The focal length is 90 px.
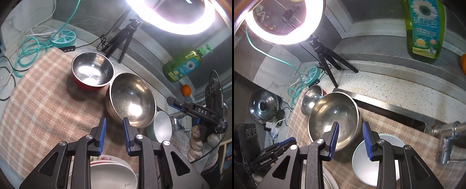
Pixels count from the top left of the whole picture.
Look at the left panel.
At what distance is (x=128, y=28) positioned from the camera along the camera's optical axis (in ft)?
0.674

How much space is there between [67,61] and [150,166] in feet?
0.988

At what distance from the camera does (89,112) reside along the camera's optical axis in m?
0.215

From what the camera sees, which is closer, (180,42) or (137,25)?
(137,25)

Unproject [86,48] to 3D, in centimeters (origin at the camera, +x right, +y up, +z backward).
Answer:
(-11.8, 20.6, -33.1)

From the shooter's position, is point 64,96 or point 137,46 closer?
point 64,96

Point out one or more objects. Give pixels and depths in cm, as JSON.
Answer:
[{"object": "steel bowl", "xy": [132, 100], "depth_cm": 24.7}]

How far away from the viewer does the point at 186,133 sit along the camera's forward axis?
0.420m

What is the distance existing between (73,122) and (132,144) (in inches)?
6.36

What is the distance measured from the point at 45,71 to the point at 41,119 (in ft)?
0.434

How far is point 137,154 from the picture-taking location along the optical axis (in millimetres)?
65

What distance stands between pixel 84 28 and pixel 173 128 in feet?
1.982

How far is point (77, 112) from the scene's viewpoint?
0.200 metres

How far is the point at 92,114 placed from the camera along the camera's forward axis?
0.216 m

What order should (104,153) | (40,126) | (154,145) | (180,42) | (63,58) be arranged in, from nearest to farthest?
(154,145) < (40,126) < (104,153) < (63,58) < (180,42)

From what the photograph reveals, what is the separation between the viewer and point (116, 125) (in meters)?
0.236

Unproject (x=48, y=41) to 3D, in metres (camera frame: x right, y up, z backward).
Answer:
(-0.248, 0.207, -0.219)

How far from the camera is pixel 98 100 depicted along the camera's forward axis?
0.239m
